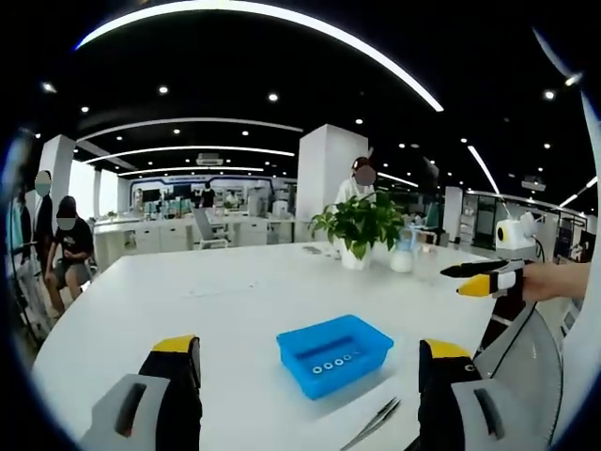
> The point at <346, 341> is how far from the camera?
0.37 meters
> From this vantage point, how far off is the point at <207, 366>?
0.26 meters
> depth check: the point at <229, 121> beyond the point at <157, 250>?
yes
